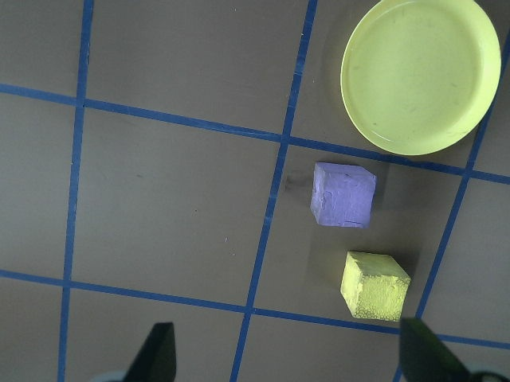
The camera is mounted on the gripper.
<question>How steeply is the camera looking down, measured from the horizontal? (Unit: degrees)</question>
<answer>approximately 75 degrees</answer>
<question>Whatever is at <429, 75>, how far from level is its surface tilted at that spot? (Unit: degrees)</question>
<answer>approximately 1 degree</answer>
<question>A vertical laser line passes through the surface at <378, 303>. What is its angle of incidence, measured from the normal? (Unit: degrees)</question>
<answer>approximately 1 degree</answer>
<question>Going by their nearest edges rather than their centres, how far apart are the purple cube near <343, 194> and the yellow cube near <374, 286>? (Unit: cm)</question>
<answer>approximately 5.6 cm</answer>
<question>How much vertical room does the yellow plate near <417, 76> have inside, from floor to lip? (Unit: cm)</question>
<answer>approximately 1.5 cm</answer>
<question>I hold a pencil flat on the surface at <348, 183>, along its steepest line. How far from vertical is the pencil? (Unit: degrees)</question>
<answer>approximately 89 degrees</answer>
